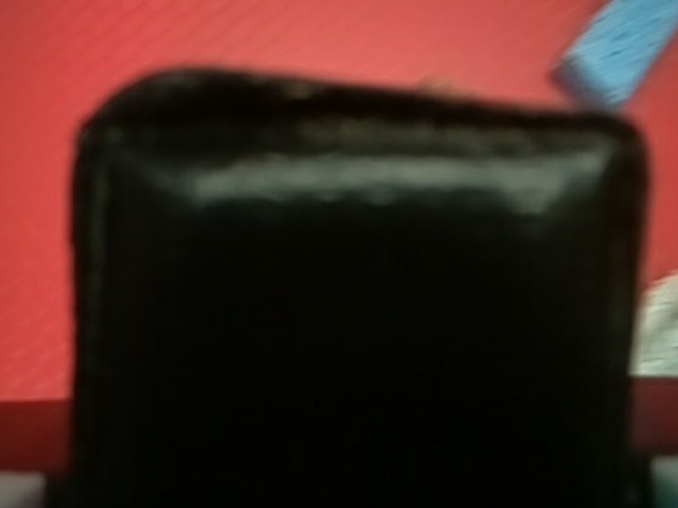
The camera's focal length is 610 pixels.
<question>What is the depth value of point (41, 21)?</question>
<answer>about 24.1 cm</answer>
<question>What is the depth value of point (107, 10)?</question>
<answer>about 24.0 cm</answer>
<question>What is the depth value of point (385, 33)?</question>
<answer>about 23.8 cm</answer>
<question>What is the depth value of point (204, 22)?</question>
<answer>about 24.0 cm</answer>
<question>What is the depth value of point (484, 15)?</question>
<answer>about 23.7 cm</answer>
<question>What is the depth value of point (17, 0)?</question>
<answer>about 24.1 cm</answer>
